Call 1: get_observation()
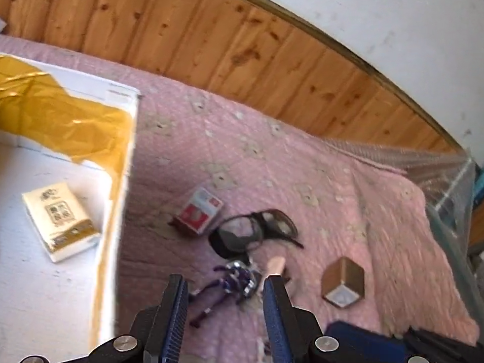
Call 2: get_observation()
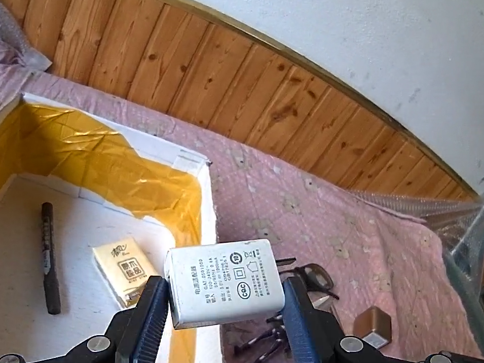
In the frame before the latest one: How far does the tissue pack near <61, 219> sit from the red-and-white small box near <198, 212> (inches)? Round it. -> That's roughly 6 inches.
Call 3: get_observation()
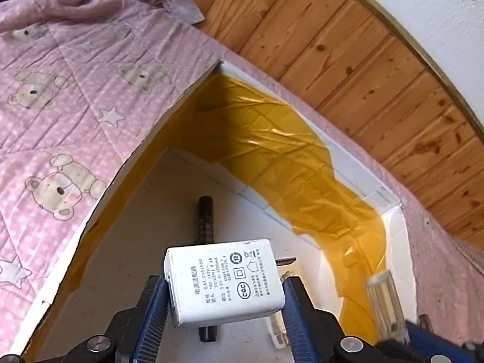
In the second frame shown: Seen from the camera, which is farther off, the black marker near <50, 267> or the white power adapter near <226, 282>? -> Looks like the black marker.
